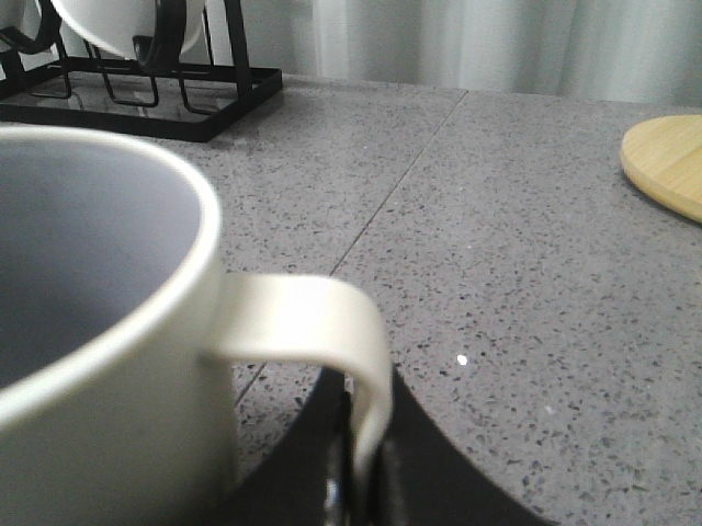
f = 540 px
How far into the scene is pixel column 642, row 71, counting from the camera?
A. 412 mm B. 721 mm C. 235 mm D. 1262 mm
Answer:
A.
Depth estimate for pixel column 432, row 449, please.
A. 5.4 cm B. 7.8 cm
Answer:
B.
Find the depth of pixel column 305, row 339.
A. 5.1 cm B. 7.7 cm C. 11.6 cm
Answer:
B.
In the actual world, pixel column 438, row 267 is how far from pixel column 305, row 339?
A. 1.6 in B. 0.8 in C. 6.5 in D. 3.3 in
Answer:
C.
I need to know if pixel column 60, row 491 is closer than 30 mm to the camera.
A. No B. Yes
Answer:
A.
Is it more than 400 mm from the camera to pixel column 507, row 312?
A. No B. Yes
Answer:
A.
